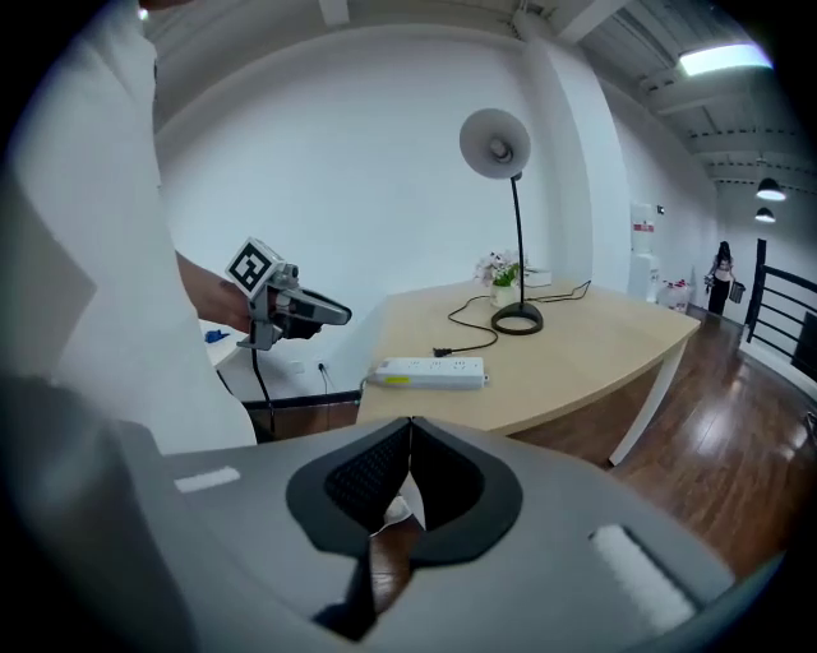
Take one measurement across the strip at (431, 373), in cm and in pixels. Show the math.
Real size ≈ 21.3 cm
Opposite edges: (369, 373), (484, 373)
Size in the image = 484 - 369 = 115 px
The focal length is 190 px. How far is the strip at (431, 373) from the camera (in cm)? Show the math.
Depth = focal length × real size / size in the image = 190 × 21.3 / 115 = 35.2 cm
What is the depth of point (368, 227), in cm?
100.4
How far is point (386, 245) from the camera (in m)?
1.044
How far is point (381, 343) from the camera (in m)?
0.540
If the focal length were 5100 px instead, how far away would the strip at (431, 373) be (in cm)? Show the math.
Depth = focal length × real size / size in the image = 5100 × 21.3 / 115 = 944.6 cm
